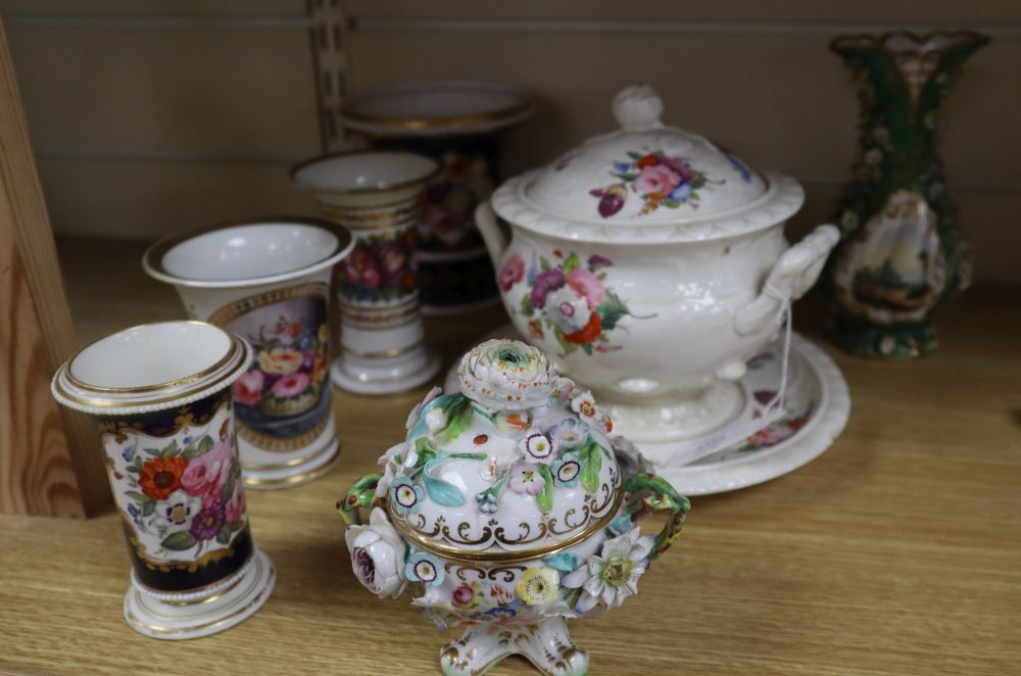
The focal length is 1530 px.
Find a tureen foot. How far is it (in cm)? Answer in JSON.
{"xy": [673, 413], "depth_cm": 73.0}
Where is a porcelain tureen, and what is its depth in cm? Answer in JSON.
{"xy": [650, 269], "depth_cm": 67.6}
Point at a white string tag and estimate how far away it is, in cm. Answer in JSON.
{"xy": [746, 416], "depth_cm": 74.1}
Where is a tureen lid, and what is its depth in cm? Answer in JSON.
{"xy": [646, 183], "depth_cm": 67.9}
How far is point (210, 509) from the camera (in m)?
0.624
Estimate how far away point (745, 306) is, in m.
0.684
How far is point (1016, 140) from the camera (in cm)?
86.1
